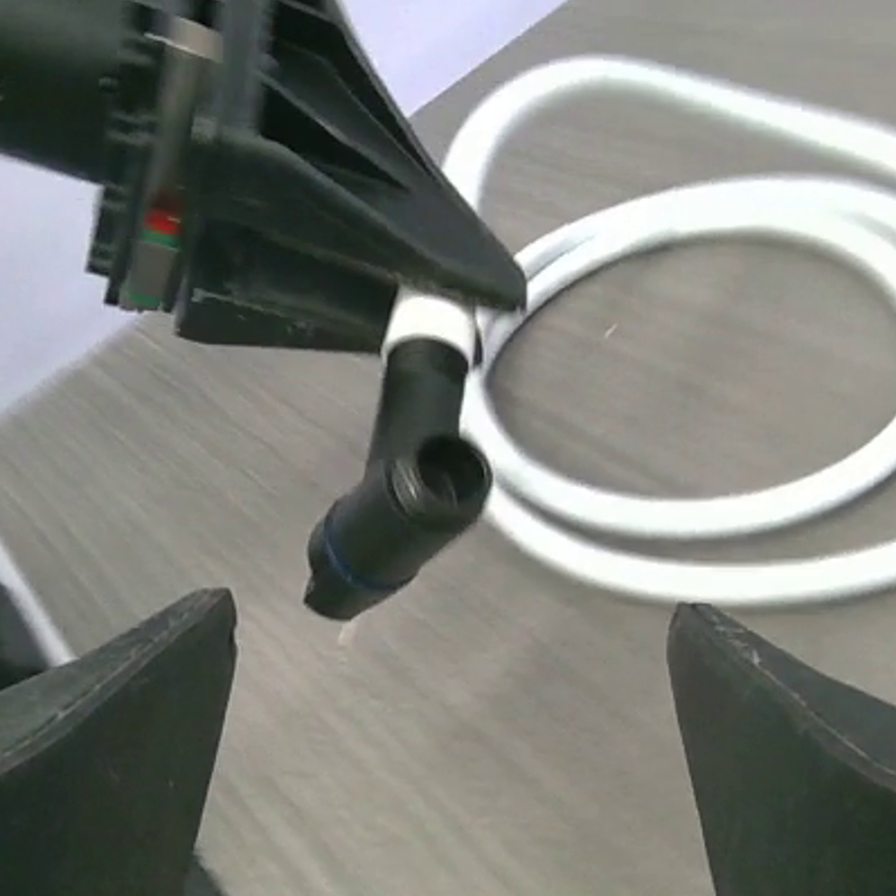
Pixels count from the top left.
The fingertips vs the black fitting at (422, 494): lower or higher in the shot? lower
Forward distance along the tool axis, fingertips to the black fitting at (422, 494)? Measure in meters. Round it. 0.03 meters
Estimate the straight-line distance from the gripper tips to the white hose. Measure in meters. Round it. 0.35 meters
